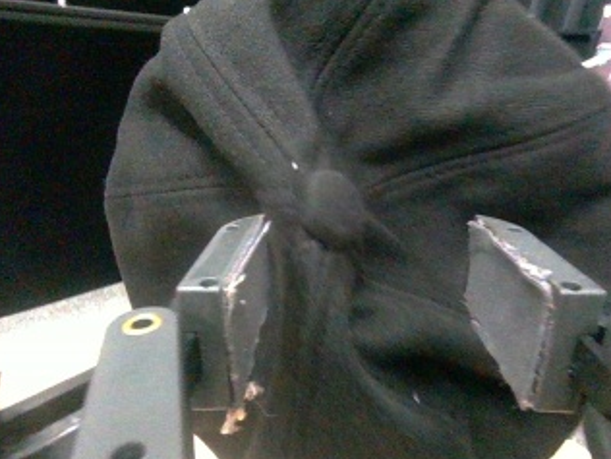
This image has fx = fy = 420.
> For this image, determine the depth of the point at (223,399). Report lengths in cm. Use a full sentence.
Relative to the camera, the point at (223,399) sits at a depth of 8.1 centimeters.
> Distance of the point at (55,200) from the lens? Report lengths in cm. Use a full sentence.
The camera sees the point at (55,200) at a depth of 101.3 centimeters.
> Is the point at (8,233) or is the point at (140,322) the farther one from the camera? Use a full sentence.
For the point at (8,233) versus the point at (140,322), the deeper object is the point at (8,233).
